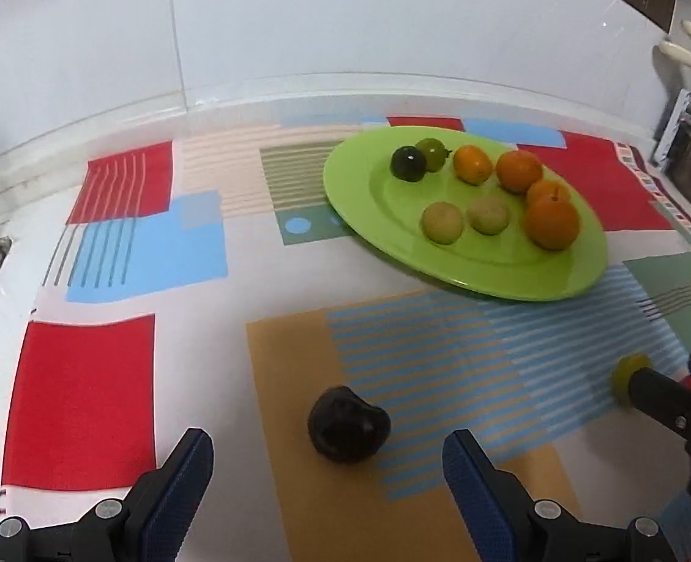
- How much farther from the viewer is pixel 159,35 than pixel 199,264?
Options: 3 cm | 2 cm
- 3 cm
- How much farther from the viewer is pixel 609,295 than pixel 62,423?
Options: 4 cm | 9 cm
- 9 cm
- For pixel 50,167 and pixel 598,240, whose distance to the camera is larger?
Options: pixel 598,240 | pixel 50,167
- pixel 50,167
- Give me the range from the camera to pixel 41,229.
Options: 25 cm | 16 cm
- 25 cm
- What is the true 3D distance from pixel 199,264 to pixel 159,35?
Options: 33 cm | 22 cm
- 22 cm
